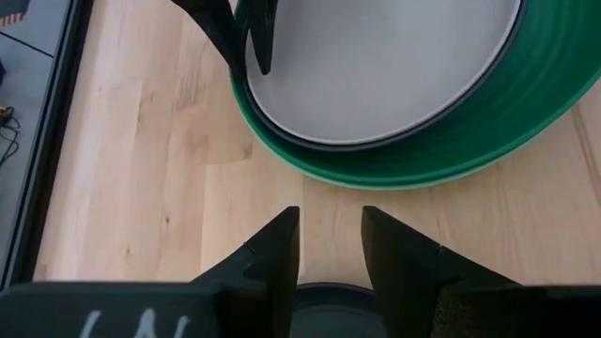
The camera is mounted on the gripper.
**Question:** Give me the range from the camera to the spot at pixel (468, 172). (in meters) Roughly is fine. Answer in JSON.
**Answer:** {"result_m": 0.17}

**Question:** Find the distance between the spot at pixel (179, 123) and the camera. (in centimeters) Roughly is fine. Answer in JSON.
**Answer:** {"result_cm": 31}

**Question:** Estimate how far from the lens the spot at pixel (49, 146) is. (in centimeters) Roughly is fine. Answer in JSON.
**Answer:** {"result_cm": 35}

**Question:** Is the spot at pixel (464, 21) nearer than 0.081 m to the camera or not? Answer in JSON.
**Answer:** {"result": false}

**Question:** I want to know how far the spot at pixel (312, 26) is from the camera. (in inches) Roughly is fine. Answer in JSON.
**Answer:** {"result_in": 9}

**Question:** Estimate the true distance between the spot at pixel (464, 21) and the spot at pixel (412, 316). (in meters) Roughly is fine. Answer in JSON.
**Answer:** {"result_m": 0.20}

